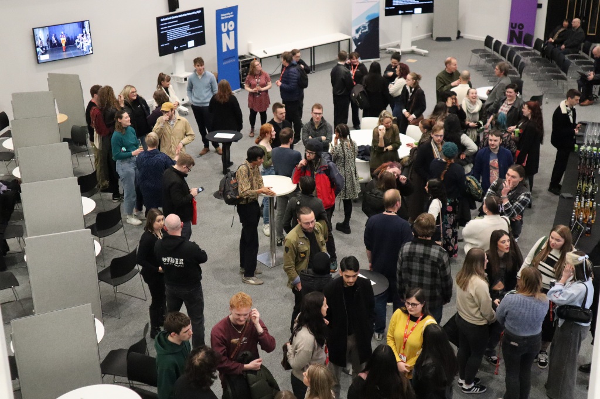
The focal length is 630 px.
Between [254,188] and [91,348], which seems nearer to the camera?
[91,348]

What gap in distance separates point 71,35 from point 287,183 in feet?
19.4

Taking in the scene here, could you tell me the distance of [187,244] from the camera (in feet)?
15.9

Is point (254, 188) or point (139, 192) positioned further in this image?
point (139, 192)

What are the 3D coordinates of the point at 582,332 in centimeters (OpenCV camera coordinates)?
(204, 97, 453)

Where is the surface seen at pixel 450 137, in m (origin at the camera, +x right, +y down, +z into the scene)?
(1.76, -0.73, 7.30)

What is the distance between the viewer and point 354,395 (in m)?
3.74

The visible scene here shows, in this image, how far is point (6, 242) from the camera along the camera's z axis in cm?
716

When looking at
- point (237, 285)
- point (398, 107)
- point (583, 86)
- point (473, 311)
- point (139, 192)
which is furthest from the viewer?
point (583, 86)

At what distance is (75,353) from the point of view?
4543 millimetres

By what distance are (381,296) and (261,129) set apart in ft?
8.69

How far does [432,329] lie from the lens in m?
3.79

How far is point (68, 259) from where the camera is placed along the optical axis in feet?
17.6

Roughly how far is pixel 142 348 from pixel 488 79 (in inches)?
406

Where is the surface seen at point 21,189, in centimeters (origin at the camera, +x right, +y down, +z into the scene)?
(-269, -9, 605)

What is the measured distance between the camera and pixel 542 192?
26.8 ft

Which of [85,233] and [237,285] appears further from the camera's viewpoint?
[237,285]

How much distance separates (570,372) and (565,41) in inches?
406

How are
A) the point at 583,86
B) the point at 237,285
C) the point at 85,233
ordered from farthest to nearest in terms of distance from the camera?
the point at 583,86 > the point at 237,285 > the point at 85,233

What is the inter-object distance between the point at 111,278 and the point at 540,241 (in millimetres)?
3755

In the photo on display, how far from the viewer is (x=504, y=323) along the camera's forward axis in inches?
172

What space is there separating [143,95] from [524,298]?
8927 millimetres

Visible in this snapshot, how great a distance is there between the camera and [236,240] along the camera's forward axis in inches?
285
